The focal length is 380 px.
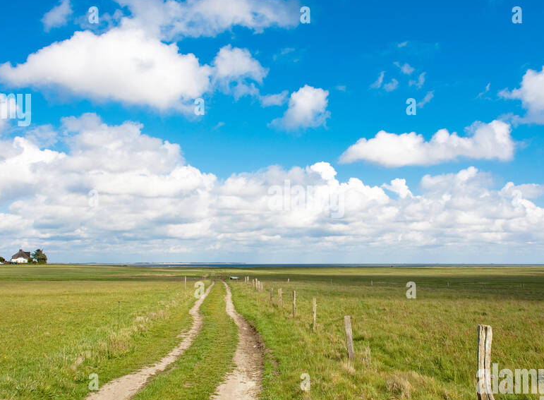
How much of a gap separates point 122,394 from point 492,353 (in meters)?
13.7

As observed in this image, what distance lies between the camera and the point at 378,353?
15.6 meters

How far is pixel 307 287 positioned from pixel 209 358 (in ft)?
170

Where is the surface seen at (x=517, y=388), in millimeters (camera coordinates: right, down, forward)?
(7231, 5576, 10187)

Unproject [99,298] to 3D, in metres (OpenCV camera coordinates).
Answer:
(-21.48, 12.81, 49.76)

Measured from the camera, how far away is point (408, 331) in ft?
63.7

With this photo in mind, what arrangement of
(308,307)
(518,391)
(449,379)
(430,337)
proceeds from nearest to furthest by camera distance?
(518,391)
(449,379)
(430,337)
(308,307)

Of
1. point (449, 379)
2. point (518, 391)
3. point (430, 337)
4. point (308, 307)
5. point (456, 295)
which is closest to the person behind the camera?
point (518, 391)

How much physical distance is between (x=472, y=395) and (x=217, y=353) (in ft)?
35.8

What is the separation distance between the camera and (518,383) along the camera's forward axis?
34.7 feet

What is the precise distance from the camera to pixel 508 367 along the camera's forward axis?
12259 mm

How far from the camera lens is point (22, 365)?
15.7 meters

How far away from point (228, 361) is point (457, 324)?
1371 centimetres

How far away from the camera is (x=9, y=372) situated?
14702 millimetres

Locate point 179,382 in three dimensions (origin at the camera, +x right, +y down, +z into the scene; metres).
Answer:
(-3.05, 6.23, 12.78)

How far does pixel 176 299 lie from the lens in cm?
4180

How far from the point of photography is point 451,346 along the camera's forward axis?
15362mm

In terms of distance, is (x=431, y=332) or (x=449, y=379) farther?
(x=431, y=332)

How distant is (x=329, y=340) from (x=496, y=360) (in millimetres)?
7462

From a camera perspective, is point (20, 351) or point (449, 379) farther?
point (20, 351)

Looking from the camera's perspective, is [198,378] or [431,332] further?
[431,332]

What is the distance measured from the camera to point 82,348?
17.8 meters

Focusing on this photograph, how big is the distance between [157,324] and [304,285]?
51588mm
